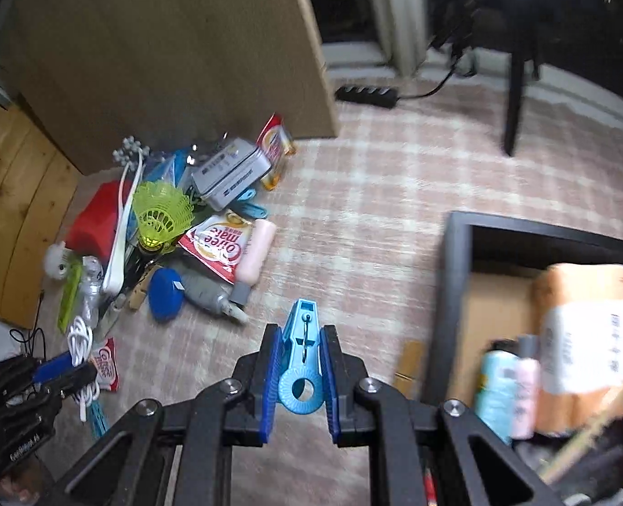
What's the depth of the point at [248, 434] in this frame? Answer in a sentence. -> In camera coordinates, the point at [248, 434] has a depth of 6.4 cm.
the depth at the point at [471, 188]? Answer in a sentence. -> Along the camera's viewing axis, the point at [471, 188] is 20.7 cm out.
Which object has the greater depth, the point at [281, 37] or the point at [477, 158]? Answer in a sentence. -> In terms of distance to the camera, between the point at [281, 37] and the point at [477, 158] the larger belongs to the point at [477, 158].
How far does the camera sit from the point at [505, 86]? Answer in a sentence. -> The point at [505, 86] lies at roughly 23.2 cm from the camera.
